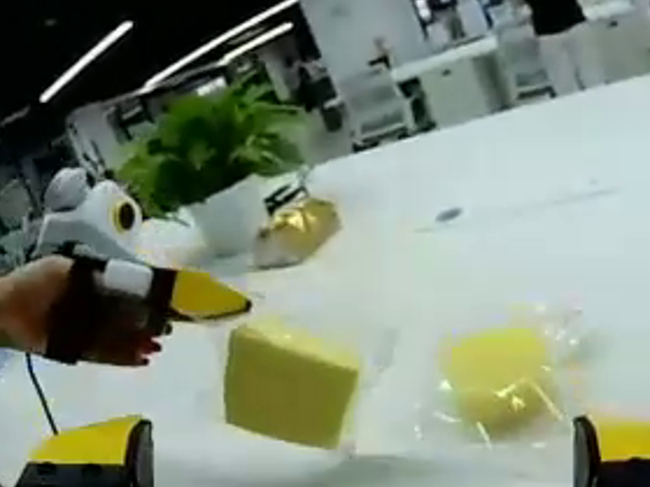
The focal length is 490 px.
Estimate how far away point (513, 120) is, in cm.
108.7
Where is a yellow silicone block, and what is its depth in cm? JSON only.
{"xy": [290, 380], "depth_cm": 28.8}
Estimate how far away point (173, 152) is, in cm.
86.0
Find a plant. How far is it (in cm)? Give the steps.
Position in the image: (227, 136)
Opposite edges: (187, 95), (223, 189)
Apparent span = sqrt((223 - 187)**2 + (189 - 95)**2) = 101 px
Real span ~ 18.9 cm
Depth = focal length * real span / apparent span = 490 * 18.9 / 101 = 91.7 cm
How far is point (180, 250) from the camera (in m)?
1.187
